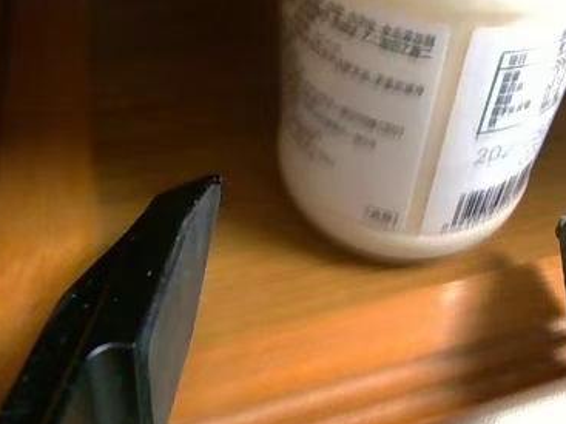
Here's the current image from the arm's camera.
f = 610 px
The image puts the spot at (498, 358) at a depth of eleven centimetres.
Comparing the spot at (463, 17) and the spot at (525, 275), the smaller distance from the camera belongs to the spot at (463, 17).
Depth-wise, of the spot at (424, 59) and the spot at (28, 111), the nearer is the spot at (424, 59).
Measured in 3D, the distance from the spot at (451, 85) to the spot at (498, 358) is five centimetres.
